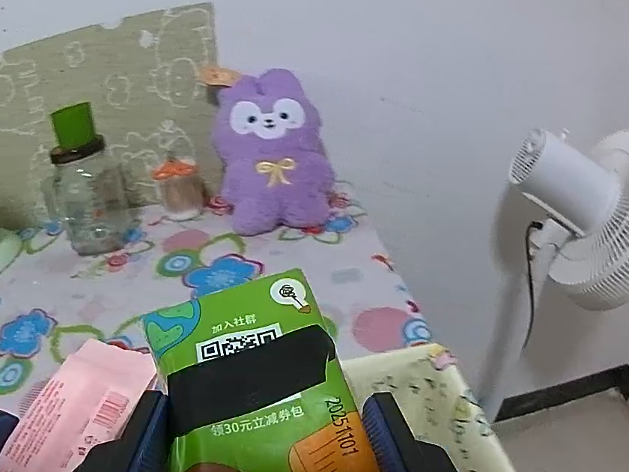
| the purple plush bunny at pixel (280,177) span across | 12.4 centimetres |
| depth of the purple plush bunny at pixel (280,177) | 52.4 centimetres |
| d(the white fan at pixel (617,204), the purple plush bunny at pixel (280,177)) | 46.8 centimetres |
| estimated depth of the white fan at pixel (617,204) | 49.3 centimetres |
